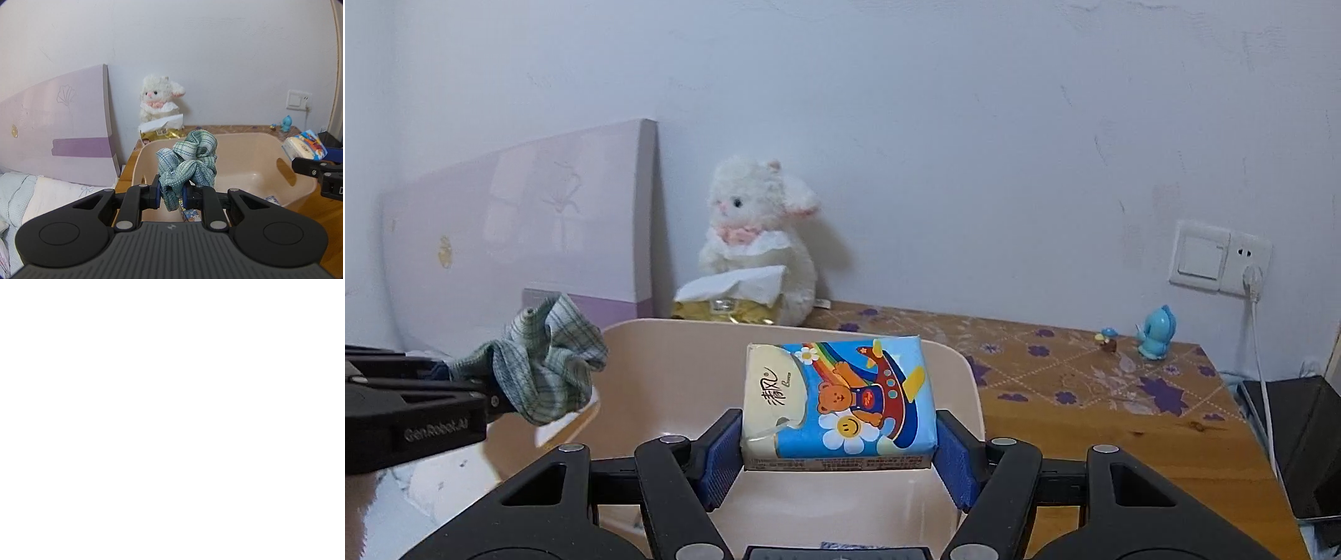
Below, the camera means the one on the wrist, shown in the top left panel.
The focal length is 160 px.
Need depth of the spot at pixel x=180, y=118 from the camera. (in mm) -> 479 mm
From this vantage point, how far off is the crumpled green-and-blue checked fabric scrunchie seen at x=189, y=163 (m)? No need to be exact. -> 0.13 m
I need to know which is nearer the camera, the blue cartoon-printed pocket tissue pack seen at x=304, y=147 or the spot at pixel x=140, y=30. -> The blue cartoon-printed pocket tissue pack seen at x=304, y=147
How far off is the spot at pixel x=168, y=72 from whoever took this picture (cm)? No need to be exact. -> 57 cm
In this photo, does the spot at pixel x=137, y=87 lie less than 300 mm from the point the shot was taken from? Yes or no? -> No
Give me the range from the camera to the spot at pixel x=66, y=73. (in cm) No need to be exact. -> 57 cm
